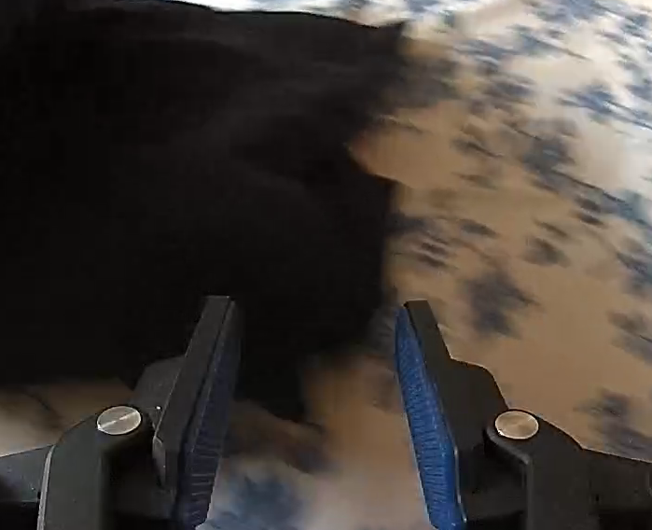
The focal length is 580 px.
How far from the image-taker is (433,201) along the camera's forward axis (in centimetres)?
27.5

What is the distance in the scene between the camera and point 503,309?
0.223m

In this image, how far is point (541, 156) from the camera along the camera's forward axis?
292 mm

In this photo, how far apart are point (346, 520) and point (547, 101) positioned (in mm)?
272

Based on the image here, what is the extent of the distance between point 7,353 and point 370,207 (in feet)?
0.545

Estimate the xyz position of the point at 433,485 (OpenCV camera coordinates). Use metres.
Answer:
(0.015, 0.033, 0.079)

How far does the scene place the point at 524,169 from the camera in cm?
28.5

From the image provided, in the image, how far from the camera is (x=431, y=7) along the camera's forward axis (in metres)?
0.405

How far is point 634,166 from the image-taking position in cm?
27.5

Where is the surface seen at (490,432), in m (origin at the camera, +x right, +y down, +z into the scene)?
(0.023, 0.024, 0.077)

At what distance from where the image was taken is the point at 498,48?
0.367 metres

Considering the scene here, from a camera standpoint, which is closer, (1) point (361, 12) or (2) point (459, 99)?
(2) point (459, 99)

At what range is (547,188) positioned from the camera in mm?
274

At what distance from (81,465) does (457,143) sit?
0.272 metres

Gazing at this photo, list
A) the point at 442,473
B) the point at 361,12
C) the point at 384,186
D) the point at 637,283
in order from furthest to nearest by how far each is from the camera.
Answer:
the point at 361,12 → the point at 384,186 → the point at 637,283 → the point at 442,473

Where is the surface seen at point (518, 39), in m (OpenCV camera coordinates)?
(0.140, -0.157, 0.373)

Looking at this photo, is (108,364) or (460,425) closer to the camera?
(460,425)

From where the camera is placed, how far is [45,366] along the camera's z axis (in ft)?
0.560

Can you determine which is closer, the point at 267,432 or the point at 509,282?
the point at 267,432

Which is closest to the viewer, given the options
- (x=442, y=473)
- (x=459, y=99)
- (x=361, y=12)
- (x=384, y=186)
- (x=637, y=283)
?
(x=442, y=473)

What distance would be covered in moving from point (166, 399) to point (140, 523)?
2.3cm

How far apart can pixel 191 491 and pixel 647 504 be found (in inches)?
2.49

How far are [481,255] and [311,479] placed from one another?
0.126m
